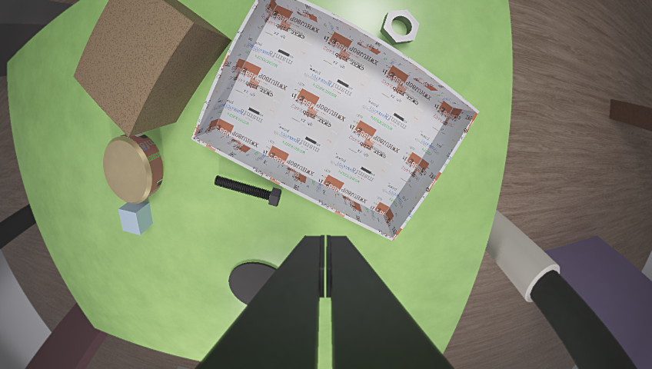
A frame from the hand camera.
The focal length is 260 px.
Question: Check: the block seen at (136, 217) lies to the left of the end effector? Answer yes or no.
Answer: Yes

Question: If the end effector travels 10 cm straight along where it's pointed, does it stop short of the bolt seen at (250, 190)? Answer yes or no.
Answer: Yes

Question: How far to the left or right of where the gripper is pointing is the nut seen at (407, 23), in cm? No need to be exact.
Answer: Right by 8 cm

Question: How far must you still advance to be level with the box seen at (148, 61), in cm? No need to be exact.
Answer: 7 cm

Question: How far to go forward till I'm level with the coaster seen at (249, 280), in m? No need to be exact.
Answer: 0.16 m

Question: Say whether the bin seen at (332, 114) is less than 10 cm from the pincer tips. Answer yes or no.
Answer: No

